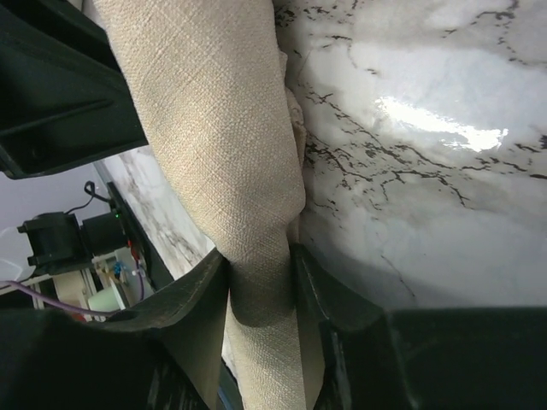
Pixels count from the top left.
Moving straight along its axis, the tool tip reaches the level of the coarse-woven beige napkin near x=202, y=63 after 1.5 centimeters.
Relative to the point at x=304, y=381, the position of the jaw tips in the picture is higher.
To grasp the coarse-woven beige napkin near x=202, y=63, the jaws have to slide left.
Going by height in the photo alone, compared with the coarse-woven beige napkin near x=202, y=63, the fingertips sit lower.
